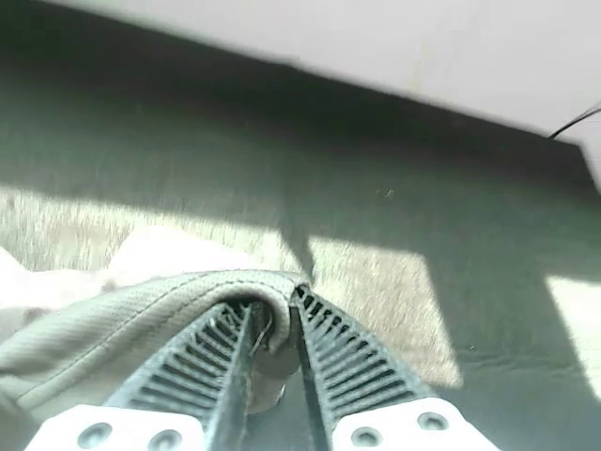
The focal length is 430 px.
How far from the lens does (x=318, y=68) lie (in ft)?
1.55

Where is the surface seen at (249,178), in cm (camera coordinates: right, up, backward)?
(-4.1, 3.6, -37.7)

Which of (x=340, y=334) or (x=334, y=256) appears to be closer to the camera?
(x=340, y=334)

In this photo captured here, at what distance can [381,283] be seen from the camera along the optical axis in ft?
1.21

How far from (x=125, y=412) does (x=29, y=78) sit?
370 millimetres

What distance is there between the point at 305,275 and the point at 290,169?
0.340ft

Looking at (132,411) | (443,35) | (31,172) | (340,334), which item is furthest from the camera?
(443,35)

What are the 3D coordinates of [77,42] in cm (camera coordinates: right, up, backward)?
(-19.7, 15.9, -38.7)

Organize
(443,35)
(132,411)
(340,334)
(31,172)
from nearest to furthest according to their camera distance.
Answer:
(132,411) < (340,334) < (31,172) < (443,35)

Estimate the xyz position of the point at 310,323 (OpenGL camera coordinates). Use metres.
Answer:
(0.004, -0.028, -0.113)

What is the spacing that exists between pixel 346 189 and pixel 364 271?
82 millimetres

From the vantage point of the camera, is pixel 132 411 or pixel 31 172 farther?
pixel 31 172

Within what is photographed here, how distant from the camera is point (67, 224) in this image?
12.22 inches

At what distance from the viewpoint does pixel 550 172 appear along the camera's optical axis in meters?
0.51

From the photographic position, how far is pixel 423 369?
0.34 m

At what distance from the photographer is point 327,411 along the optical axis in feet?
0.27

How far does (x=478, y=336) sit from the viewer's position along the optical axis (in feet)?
1.23

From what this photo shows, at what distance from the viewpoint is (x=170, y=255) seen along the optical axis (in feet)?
1.05

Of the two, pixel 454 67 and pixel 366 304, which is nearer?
pixel 366 304

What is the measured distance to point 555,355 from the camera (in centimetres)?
38.9

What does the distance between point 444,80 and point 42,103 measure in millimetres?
407

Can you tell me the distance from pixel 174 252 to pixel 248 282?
0.21 metres

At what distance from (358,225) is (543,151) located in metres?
0.29
